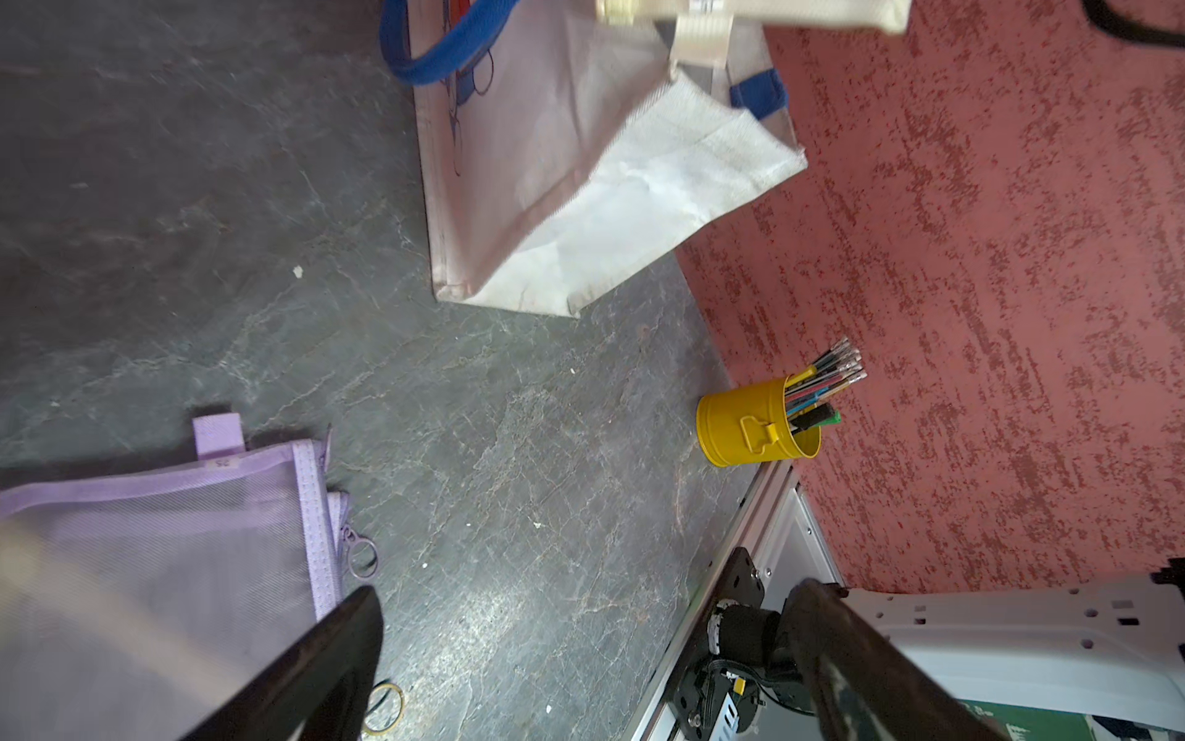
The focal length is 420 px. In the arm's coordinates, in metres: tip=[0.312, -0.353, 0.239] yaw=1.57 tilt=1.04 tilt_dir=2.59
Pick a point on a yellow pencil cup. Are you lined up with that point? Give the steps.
Yellow pencil cup: pixel (742, 425)
Spot straight below the gripper: (344, 559)
Error right in the image ~ 0.376 m
Error up in the image ~ 0.123 m
Image right, in the arm's axes = (cos(yaw), sin(yaw)) = (cos(1.57), sin(1.57)) = (0.001, 1.000)
Image up, in the arm's axes = (-sin(yaw), cos(yaw)) = (-1.000, 0.001)
Move = error right * image right + error up * image up = 0.376 * (0.001, 1.000) + 0.123 * (-1.000, 0.001) = (-0.123, 0.376) m
Target = tip + move = (0.312, -0.353) + (-0.123, 0.376) = (0.189, 0.023) m
Length of the move = sqrt((-0.123)**2 + 0.376**2) = 0.396 m
Lined up (within 0.02 m)? 0.396 >= 0.02, so no
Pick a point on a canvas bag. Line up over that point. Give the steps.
Canvas bag: pixel (586, 152)
Spot straight below the gripper: (344, 559)
Error right in the image ~ 0.042 m
Error up in the image ~ 0.193 m
Image right, in the arm's axes = (cos(yaw), sin(yaw)) = (cos(1.57), sin(1.57)) = (0.001, 1.000)
Image up, in the arm's axes = (-sin(yaw), cos(yaw)) = (-1.000, 0.001)
Move = error right * image right + error up * image up = 0.042 * (0.001, 1.000) + 0.193 * (-1.000, 0.001) = (-0.193, 0.042) m
Target = tip + move = (0.312, -0.353) + (-0.193, 0.042) = (0.119, -0.311) m
Length of the move = sqrt((-0.193)**2 + 0.042**2) = 0.198 m
Lined up already (within 0.02 m)? 0.198 >= 0.02, so no
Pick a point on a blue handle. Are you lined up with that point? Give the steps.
Blue handle: pixel (466, 39)
Spot straight below the gripper: (344, 559)
Error right in the image ~ -0.021 m (measured in the arm's xy plane; from this camera angle, the point appears right of the landing spot)
Error up in the image ~ 0.241 m
Image right, in the arm's axes = (cos(yaw), sin(yaw)) = (cos(1.57), sin(1.57)) = (0.001, 1.000)
Image up, in the arm's axes = (-sin(yaw), cos(yaw)) = (-1.000, 0.001)
Move = error right * image right + error up * image up = -0.021 * (0.001, 1.000) + 0.241 * (-1.000, 0.001) = (-0.241, -0.021) m
Target = tip + move = (0.312, -0.353) + (-0.241, -0.021) = (0.071, -0.374) m
Length of the move = sqrt((-0.241)**2 + (-0.021)**2) = 0.242 m
Lined up (within 0.02 m)? 0.242 >= 0.02, so no
